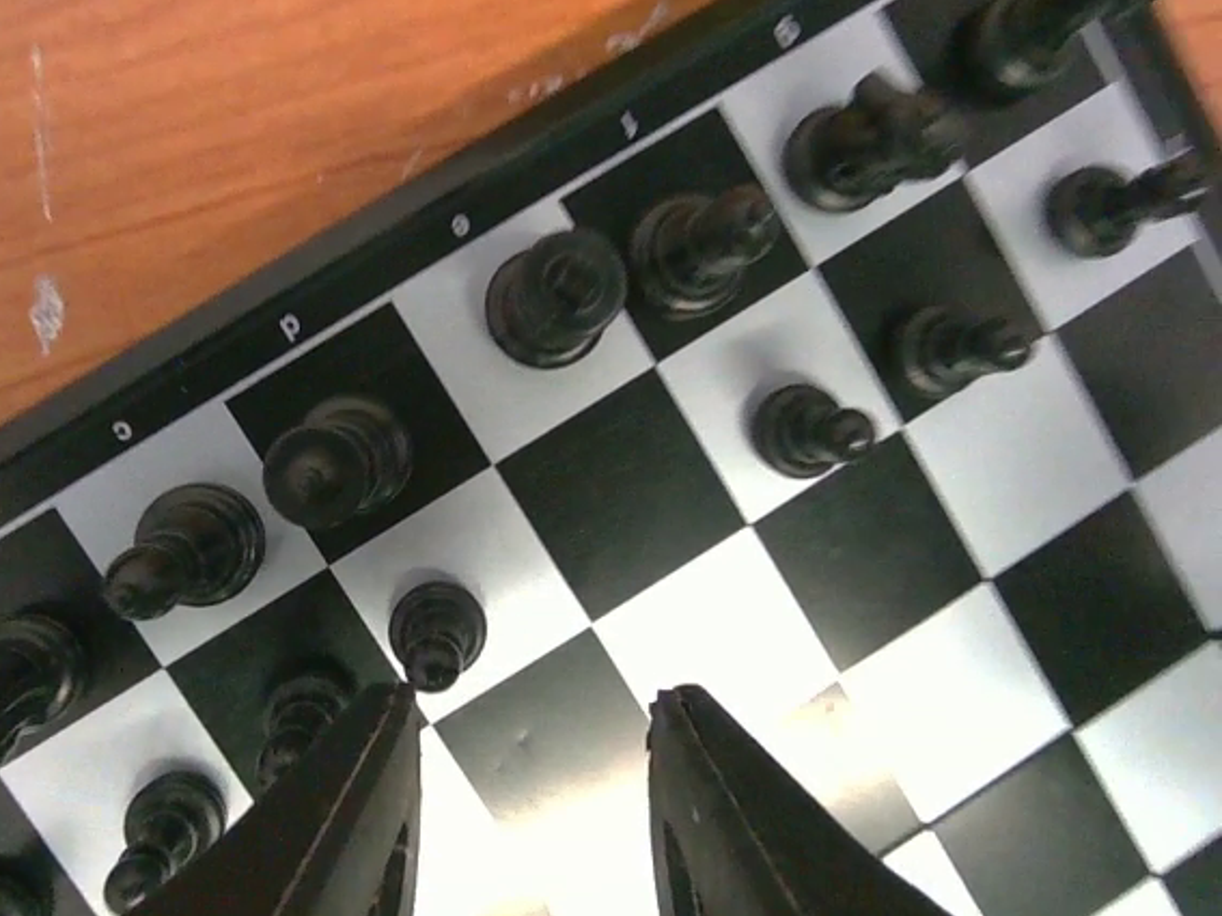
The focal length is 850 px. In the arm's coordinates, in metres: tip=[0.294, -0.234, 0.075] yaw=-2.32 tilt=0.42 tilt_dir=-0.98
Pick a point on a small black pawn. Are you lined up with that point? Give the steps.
Small black pawn: pixel (175, 815)
Spot straight below the gripper: (510, 632)
Error right in the image ≈ -0.053 m
Error up in the image ≈ -0.026 m
Image right, in the arm's axes = (cos(yaw), sin(yaw)) = (cos(-2.32), sin(-2.32)) = (-0.681, -0.732)
Image up, in the arm's axes = (-sin(yaw), cos(yaw)) = (0.732, -0.681)
Move = error right × image right + error up × image up = -0.053 × (-0.681, -0.732) + (-0.026) × (0.732, -0.681) = (0.017, 0.057) m
Target = tip + move = (0.294, -0.234) + (0.017, 0.057) = (0.311, -0.177) m
Length of the move = √(0.017² + 0.057²) = 0.059 m
Lined up (within 0.02 m)? 0.059 ≥ 0.02, so no
